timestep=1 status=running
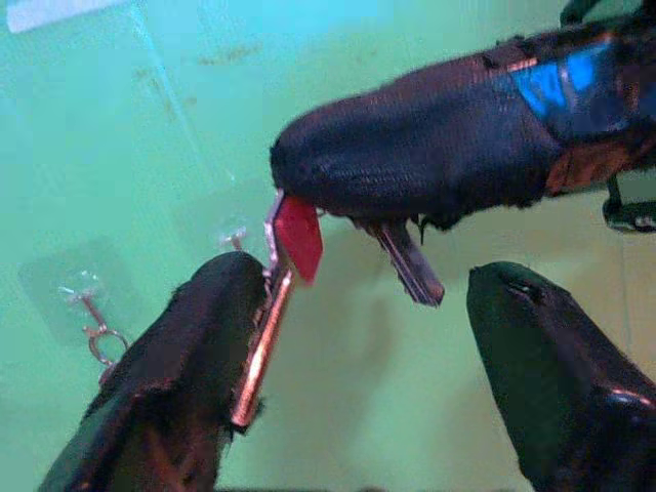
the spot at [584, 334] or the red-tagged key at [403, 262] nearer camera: spot at [584, 334]
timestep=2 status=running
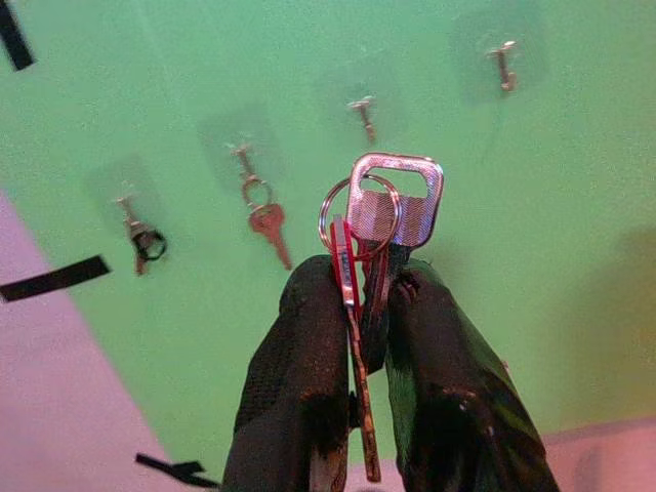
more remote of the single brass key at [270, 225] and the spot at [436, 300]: single brass key at [270, 225]
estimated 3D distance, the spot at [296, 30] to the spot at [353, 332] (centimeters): 23.1
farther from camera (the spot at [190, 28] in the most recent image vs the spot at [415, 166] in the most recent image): spot at [190, 28] in the most recent image
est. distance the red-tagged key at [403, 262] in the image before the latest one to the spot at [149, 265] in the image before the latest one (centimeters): 18.2
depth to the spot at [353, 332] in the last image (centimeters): 8.0
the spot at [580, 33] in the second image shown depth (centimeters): 24.0
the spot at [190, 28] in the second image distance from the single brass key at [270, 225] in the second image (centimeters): 13.6
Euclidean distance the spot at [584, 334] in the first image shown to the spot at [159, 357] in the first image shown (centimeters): 6.9
